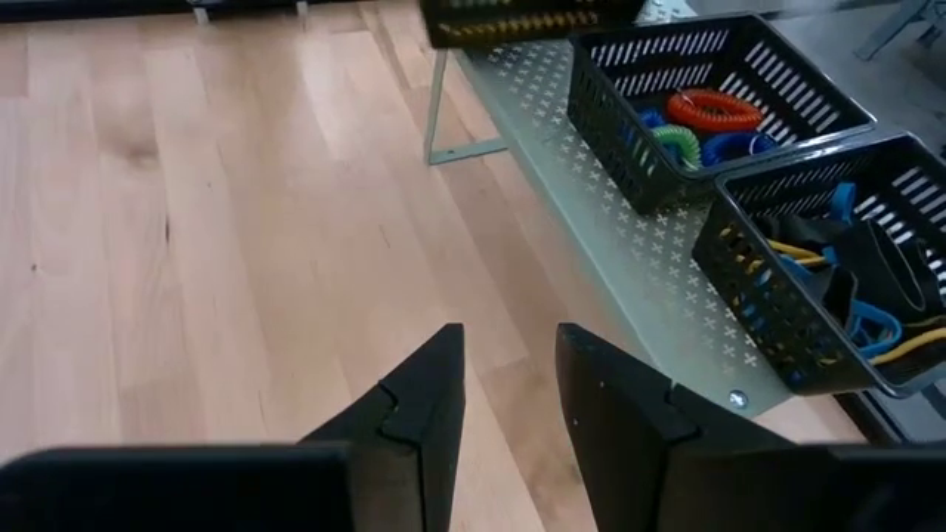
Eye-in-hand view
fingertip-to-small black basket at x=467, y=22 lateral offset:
Left 1.3 cm
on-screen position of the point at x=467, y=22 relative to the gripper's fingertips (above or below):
Above
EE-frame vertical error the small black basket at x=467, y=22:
Up 9.1 cm
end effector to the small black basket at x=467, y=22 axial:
23.4 cm
